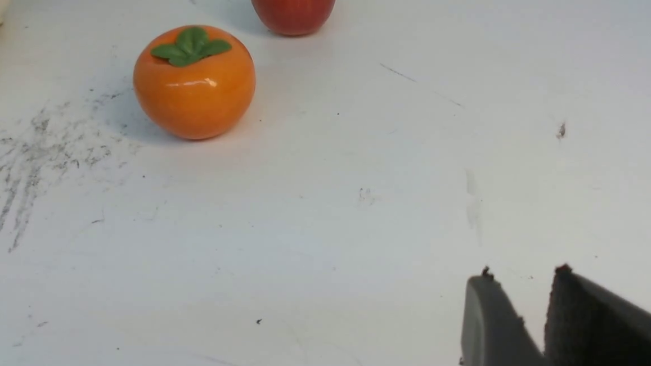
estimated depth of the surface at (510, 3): 51.6 cm.
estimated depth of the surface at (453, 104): 38.6 cm.
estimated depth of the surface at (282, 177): 33.1 cm.
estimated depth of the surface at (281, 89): 41.2 cm.
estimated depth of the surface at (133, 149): 35.8 cm.
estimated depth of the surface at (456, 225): 29.3 cm.
